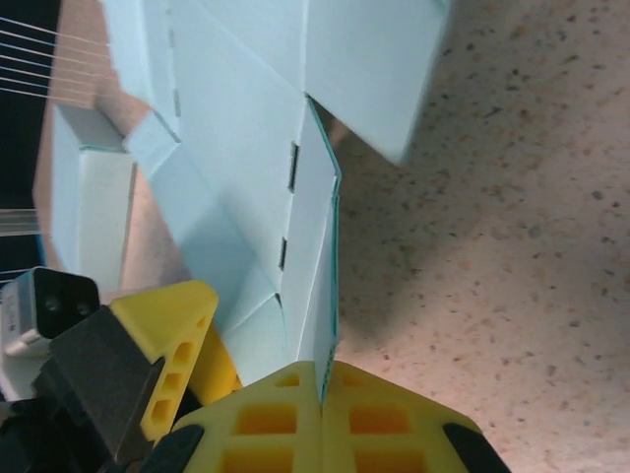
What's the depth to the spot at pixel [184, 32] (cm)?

20.5 cm.

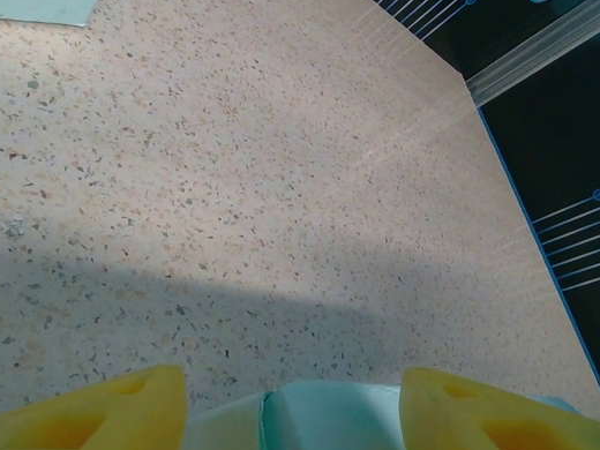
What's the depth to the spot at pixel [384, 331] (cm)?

29.6 cm.

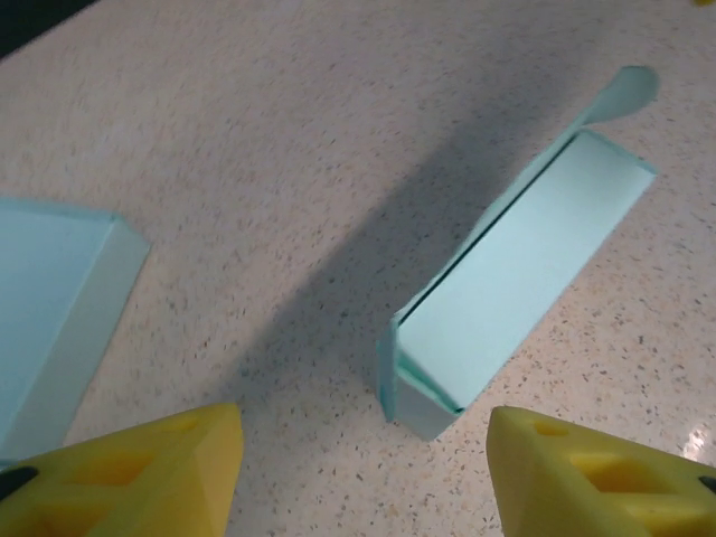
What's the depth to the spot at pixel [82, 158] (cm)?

36.4 cm.

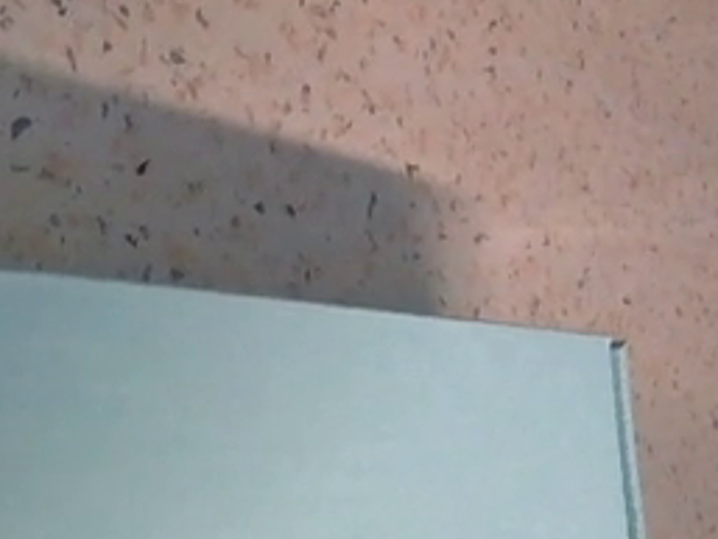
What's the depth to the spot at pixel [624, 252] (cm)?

32.7 cm.

